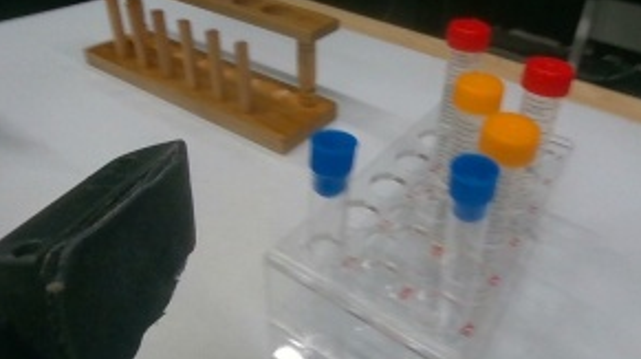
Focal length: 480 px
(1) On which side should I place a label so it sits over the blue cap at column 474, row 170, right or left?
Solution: right
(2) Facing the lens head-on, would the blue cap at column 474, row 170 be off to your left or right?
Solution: left
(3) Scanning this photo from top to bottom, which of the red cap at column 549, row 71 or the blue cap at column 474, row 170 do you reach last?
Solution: the blue cap
